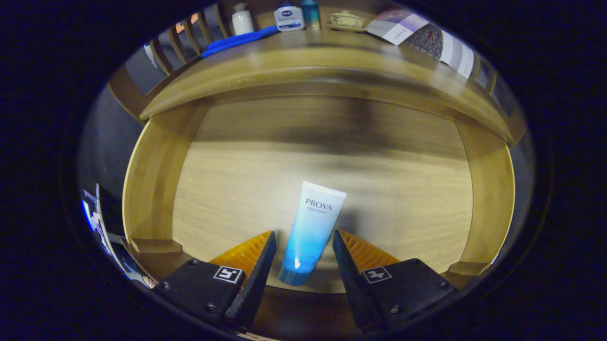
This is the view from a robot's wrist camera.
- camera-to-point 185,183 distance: 20.5 centimetres
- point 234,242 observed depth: 17.3 centimetres
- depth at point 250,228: 17.8 centimetres
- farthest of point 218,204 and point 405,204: Point 218,204
